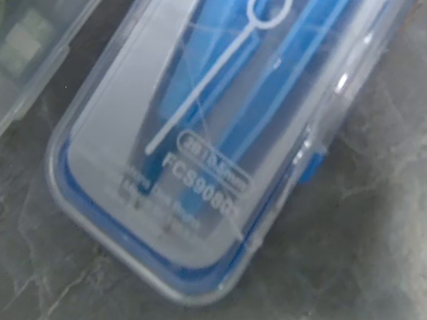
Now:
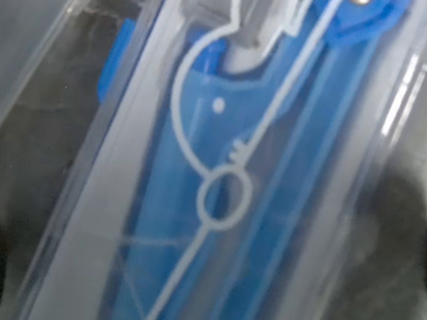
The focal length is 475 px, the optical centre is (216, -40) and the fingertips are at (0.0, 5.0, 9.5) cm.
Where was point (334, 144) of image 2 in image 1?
out of view
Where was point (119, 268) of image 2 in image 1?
[181, 46]
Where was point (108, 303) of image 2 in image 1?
[169, 72]
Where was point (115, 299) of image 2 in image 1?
[174, 70]
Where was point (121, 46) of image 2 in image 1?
out of view
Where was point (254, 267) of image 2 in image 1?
[286, 63]
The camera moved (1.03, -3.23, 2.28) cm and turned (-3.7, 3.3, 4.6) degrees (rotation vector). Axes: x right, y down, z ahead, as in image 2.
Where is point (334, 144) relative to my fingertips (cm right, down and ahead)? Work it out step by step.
In image 1: out of view, so can't triangulate
Depth ≈ 8.3 cm
Right of the camera ≈ 2.1 cm
Down from the camera ≈ 3.0 cm
Offset = (right, down, depth) − fingertips = (2.1, 3.0, 8.3) − (0.0, 5.0, 9.5) = (2.1, -2.0, -1.2) cm
Between the fingers? no
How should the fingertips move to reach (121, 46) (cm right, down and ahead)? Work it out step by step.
In image 1: out of view, so can't triangulate
Depth ≈ 8.7 cm
Right of the camera = (x − centre x) × depth / focal length = (121 − 216) × 8.7 / 475 = -1.7 cm
Down from the camera = (y − centre y) × depth / focal length = (46 − (-40)) × 8.7 / 475 = 1.6 cm
Offset = (right, down, depth) − fingertips = (-1.7, 1.6, 8.7) − (0.0, 5.0, 9.5) = (-1.7, -3.4, -0.8) cm
Between the fingers? no
